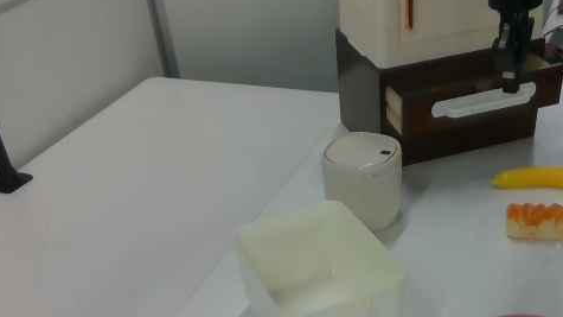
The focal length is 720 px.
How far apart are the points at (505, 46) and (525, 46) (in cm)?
6.9
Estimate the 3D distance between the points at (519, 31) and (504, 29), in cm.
2.7
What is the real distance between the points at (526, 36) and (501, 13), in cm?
6.6
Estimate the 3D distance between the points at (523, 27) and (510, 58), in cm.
4.7
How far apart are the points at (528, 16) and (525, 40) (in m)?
0.036
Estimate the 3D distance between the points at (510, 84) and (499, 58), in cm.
6.6
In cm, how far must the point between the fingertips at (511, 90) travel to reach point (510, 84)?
1.8
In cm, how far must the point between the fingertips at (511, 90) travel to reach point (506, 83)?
2.2
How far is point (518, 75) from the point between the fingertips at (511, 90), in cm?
3.1
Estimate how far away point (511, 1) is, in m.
0.983
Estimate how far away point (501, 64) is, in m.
1.047
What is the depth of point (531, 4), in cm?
98.5
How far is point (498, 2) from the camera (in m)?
0.994
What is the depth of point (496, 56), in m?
1.021
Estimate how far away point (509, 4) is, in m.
0.985
